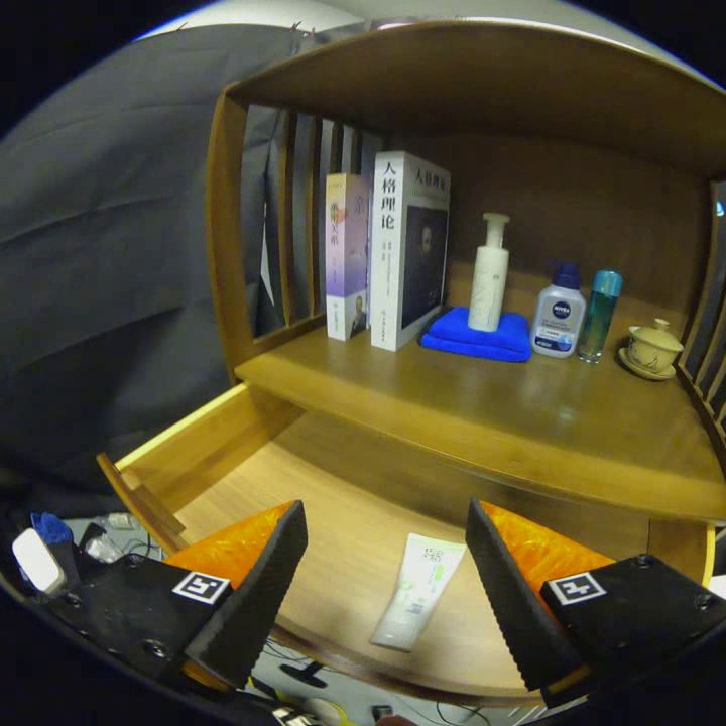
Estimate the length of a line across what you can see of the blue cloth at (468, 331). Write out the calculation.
Physical size: about 12.3 cm
Endpoints: (430, 326), (528, 339)
Apparent size = sqrt((528 - 430)^2 + (339 - 326)^2) = 99 px
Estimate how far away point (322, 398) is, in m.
0.300
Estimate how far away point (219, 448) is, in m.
0.317
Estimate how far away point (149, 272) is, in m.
0.608
